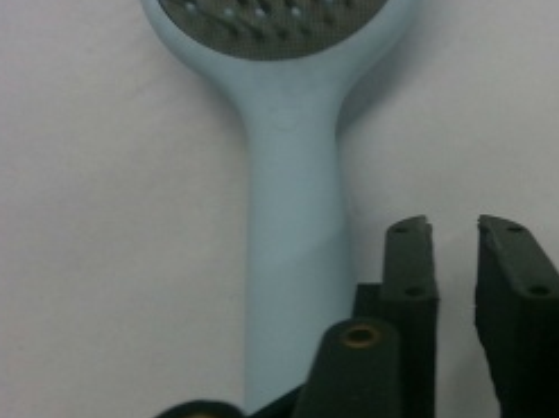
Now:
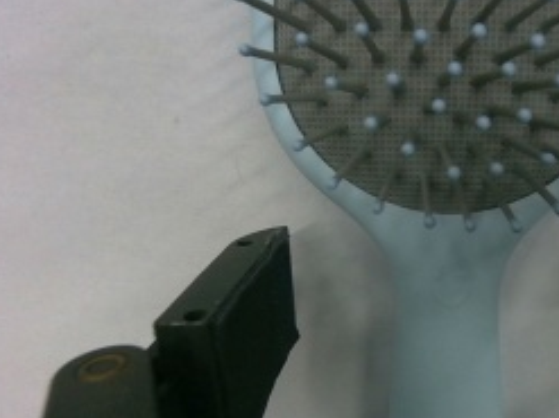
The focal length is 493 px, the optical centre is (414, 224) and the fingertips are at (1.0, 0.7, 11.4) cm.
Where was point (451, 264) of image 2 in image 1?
[283, 97]
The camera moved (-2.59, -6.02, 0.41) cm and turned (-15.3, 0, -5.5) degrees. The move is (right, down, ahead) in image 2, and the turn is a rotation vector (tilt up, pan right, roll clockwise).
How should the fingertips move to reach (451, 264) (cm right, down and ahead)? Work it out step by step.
In image 1: (283, 97)
Lens distortion: small
Without the rotation = (283, 97) rotated by (15.3, 0, 5.5) degrees = (289, -72)
Parallax in y = -72 - 264 = -336 px
Pixels from centre = -72 - 224 = -296 px
Depth = (focal length * move down - pixels from centre * move ahead) / parallax = (493 * (-6.02) - (-296) * 0.41) / (-336) = (-2967.86 - (-121.36)) / (-336) = -2846.5 / (-336) = 8.5 cm
Right of the camera = (x - centre x) * depth / focal length = (451 - 414) * 8.5 / 493 = 0.6 cm
Down from the camera = (y - centre y) * depth / focal length = (264 - 224) * 8.5 / 493 = 0.7 cm
From the fingertips = (right, down, depth) - fingertips = (0.6, 0.7, 8.5) - (1.0, 0.7, 11.4) = (-0.4, 0.0, -2.9) cm
Is that point where the fingertips would close? maybe
